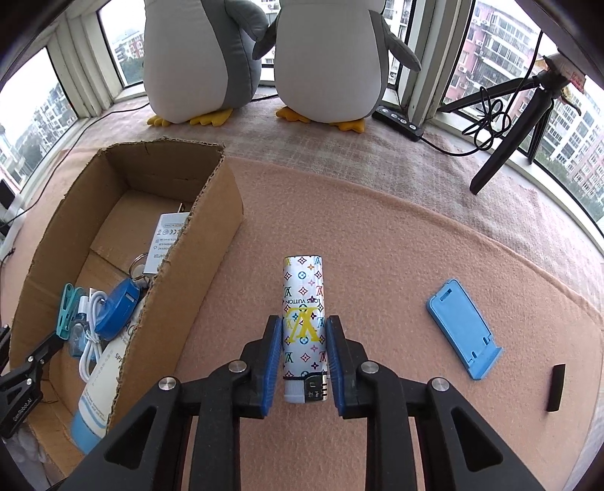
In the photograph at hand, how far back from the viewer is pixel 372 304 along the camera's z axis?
152 mm

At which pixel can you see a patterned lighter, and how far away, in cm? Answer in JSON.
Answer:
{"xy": [304, 302], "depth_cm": 11.7}

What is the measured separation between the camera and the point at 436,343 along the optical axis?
5.48 inches

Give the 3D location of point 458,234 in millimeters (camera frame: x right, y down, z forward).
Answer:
(139, -25, 175)

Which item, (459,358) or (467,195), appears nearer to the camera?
(459,358)

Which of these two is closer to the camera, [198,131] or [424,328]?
[424,328]

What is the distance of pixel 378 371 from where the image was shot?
73 millimetres

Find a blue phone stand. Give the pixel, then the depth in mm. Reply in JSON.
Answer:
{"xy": [463, 327], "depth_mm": 139}

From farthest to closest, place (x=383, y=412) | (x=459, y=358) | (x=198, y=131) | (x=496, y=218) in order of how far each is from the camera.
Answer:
(x=198, y=131), (x=496, y=218), (x=459, y=358), (x=383, y=412)

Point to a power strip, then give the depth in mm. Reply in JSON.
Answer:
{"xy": [396, 121], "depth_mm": 232}

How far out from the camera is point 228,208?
0.142 meters

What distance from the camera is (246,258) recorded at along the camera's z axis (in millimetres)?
166

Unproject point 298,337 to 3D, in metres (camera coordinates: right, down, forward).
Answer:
(-0.002, 0.037, 0.109)

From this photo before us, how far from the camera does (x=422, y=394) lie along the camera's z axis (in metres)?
0.064

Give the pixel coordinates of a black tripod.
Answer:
(529,110)

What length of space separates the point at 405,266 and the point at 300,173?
12.0 cm

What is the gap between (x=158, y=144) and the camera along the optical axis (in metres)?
0.133

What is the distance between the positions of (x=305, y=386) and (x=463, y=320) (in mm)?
126

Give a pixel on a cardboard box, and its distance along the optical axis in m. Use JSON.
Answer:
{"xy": [211, 234], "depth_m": 0.129}

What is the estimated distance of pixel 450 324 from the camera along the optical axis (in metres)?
0.140

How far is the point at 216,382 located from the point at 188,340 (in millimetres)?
91

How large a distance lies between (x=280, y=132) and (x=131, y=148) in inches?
6.19

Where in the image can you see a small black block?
(556, 387)
